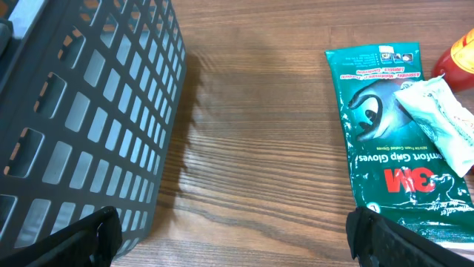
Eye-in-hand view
Is the grey basket at [92, 67] outside the sphere of radius 0.07 meters centered on the gripper fingertips?
a. Yes
b. No
a
in this photo, which way does the green packet at [405, 182] have to slide to end up at the grey basket at [92, 67]: right or left?
a. right
b. left
b
Would shifting the bottle at [455, 65] to the right be the way to align it with the stationary gripper?
a. No
b. Yes
a
Looking at the picture, is the green packet at [405, 182] down or up from the grey basket at [92, 67]? Just say which.
a. up
b. down
b
The bottle at [455, 65] doesn't move. Which direction in the frame, up or down, does the green packet at [405, 182] have to travel to reach it?
a. down
b. up
b
